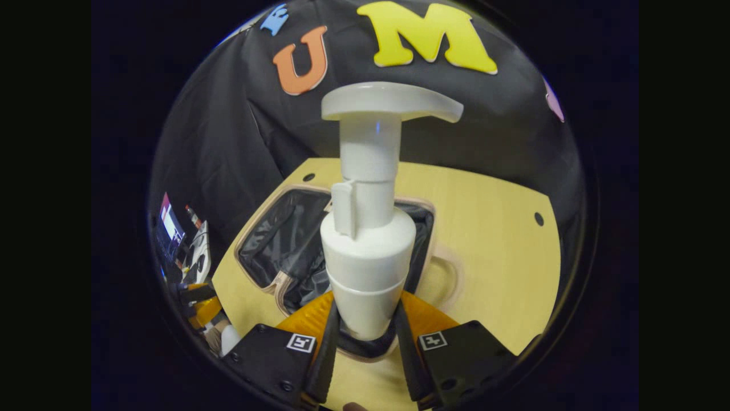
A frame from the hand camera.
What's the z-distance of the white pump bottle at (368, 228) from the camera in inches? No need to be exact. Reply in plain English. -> The camera is separated from the white pump bottle at (368, 228) by 3 inches.
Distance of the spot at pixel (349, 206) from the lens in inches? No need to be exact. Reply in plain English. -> Relative to the camera, the spot at pixel (349, 206) sits at a depth of 3 inches.
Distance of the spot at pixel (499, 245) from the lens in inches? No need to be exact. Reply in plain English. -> In camera coordinates, the spot at pixel (499, 245) has a depth of 13 inches.
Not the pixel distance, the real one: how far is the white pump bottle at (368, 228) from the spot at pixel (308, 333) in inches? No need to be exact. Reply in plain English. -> distance from the white pump bottle at (368, 228) to the spot at pixel (308, 333) is roughly 3 inches
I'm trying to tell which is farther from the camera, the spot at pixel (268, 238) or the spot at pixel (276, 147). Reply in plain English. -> Of the spot at pixel (268, 238) and the spot at pixel (276, 147), the one with the larger depth is the spot at pixel (276, 147).
